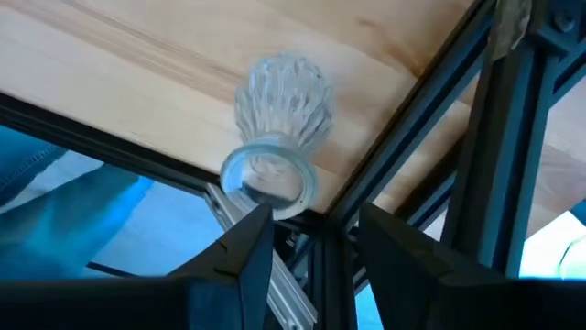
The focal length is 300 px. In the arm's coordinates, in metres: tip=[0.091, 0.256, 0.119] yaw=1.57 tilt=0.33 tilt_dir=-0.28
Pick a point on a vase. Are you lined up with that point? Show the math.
Vase: at (284, 106)
Where the gripper would land: (323, 83)
Offset right in the picture ~ -0.024 m
Offset up in the picture ~ -0.009 m
Picture right, in the arm's axes = (cos(yaw), sin(yaw)) = (cos(1.57), sin(1.57)) = (0.001, 1.000)
Picture up, in the arm's axes = (-sin(yaw), cos(yaw)) = (-1.000, 0.001)
Move = offset right * picture right + offset up * picture up = -0.024 * (0.001, 1.000) + (-0.009) * (-1.000, 0.001) = (0.009, -0.024) m
Goal = tip + move = (0.091, 0.256) + (0.009, -0.024) = (0.100, 0.232) m
Distance to move = sqrt(0.009**2 + (-0.024)**2) = 0.026 m
Lined up (within 0.02 m)? 0.026 >= 0.02, so no
